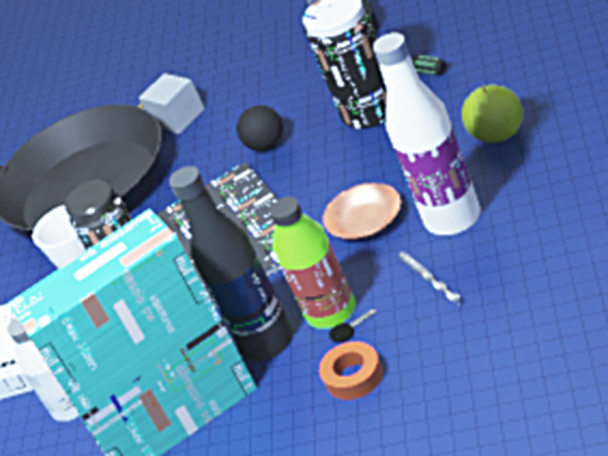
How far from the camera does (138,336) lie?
1.29 metres

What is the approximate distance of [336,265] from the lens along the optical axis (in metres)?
1.40

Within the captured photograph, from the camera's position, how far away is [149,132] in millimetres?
1767

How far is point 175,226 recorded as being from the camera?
1625 mm

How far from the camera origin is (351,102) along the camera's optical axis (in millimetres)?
1631

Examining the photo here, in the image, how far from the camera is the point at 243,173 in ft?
5.44

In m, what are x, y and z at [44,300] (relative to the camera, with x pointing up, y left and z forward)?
(-0.068, 0.240, 1.260)

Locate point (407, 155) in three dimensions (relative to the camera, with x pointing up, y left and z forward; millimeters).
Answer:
(73, -102, 1417)

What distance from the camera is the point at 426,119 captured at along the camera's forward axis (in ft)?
4.55

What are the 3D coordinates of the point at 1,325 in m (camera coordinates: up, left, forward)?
(-0.114, 0.349, 1.564)

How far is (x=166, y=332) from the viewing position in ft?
4.29

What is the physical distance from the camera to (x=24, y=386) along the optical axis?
1.50 metres
